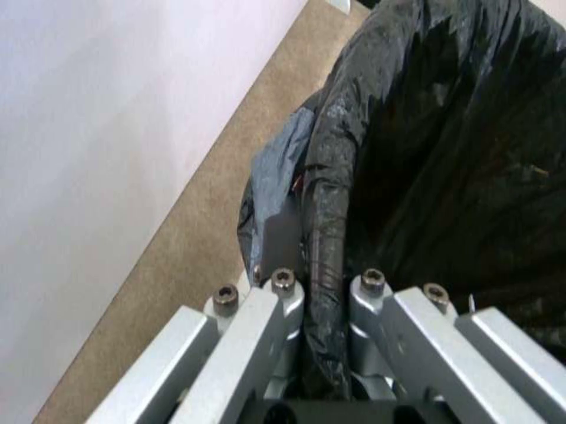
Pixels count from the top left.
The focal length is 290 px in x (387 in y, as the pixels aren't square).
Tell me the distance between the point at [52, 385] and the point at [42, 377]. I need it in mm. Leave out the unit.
31

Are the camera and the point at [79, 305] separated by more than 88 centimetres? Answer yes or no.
no

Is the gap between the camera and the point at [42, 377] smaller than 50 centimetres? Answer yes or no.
yes

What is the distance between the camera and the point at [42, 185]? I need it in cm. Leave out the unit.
24.9

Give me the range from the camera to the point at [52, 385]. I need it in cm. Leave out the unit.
37.8

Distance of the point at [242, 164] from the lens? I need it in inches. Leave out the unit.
25.1

